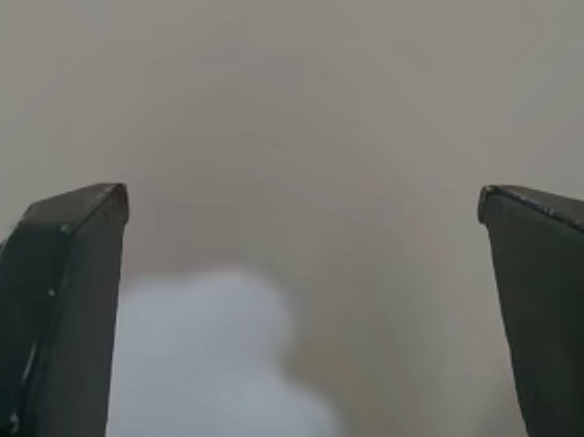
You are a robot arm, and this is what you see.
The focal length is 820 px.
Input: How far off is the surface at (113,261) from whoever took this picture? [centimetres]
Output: ~9.1 centimeters
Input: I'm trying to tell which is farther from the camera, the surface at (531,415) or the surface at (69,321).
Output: the surface at (531,415)
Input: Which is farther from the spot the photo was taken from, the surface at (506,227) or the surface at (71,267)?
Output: the surface at (506,227)
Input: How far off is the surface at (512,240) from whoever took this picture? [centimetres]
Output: ~9.8 centimeters
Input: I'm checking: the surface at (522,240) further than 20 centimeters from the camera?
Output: no
